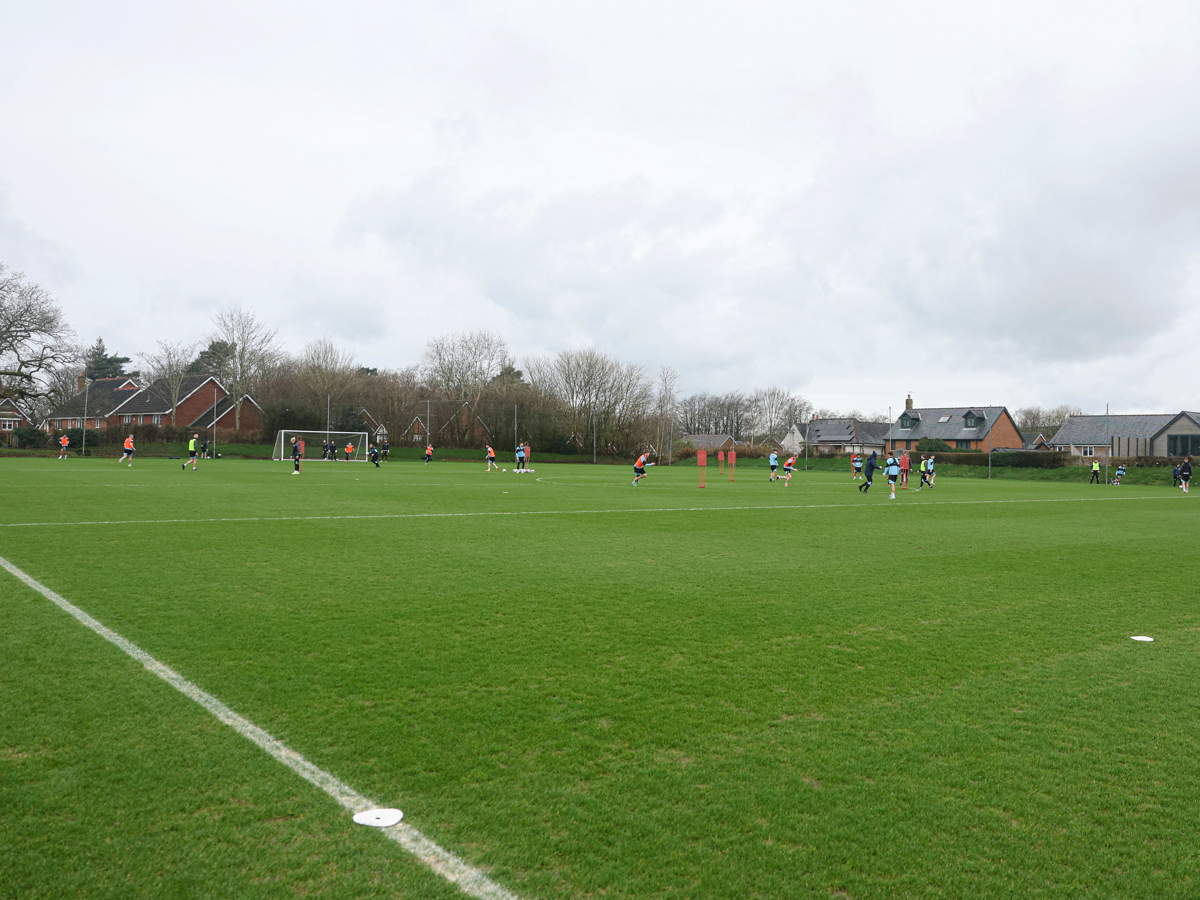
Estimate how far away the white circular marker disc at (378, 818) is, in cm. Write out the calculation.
Edge pixels: (352, 817), (403, 817)
Real size ≈ 23.5 cm
Size in the image = 403 - 352 = 51 px
Focal length ≈ 770 px
Depth = focal length · real size / size in the image = 770 · 23.5 / 51 = 354.8 cm
